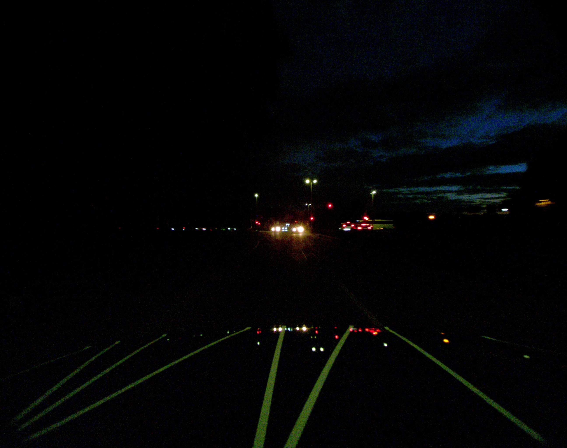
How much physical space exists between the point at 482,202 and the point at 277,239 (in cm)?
8033

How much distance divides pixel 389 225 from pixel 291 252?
2427 inches

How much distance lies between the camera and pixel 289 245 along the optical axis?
49.5 ft

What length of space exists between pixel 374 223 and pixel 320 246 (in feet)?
187

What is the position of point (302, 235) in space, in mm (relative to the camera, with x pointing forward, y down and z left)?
(24327, 1193, -2142)

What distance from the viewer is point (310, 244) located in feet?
48.1

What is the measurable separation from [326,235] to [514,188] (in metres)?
34.7

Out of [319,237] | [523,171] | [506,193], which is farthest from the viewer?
[506,193]

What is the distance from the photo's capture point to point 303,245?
14.0m

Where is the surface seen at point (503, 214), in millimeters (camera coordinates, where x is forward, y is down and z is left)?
(37281, -2142, -41044)

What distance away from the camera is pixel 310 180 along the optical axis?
43.9 m

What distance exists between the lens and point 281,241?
18919 millimetres

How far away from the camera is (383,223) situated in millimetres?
63633

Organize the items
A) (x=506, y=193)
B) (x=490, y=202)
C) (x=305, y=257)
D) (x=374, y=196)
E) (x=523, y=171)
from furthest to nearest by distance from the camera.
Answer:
(x=490, y=202) > (x=374, y=196) > (x=506, y=193) > (x=523, y=171) > (x=305, y=257)

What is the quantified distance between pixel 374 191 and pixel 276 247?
173ft

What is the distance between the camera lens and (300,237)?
2185 cm

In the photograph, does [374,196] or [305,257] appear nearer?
[305,257]

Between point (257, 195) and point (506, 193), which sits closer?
point (506, 193)

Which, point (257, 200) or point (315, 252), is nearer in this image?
point (315, 252)

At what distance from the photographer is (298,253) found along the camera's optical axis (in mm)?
10912

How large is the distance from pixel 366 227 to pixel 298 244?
15.8m

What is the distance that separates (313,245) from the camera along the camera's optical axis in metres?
13.9

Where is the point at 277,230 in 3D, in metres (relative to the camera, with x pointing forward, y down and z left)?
(44.98, 0.85, 1.56)
